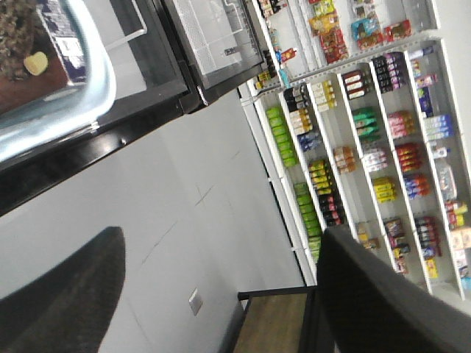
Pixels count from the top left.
Q1. If this photo were cut into a left photo and a right photo, which one, left or right, would the basket at x=99, y=81 mostly be missing from?
A1. Right

Q2. If a marble started at the cookies at x=35, y=63 and rolled straight toward the left edge of the photo, would it cross the photo's centre line?
A2. No

